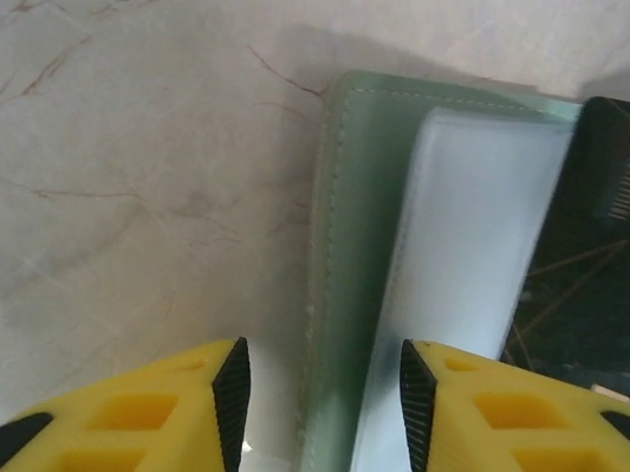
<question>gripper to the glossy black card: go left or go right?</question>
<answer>Right.</answer>
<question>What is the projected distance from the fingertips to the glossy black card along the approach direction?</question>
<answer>1.6cm.</answer>
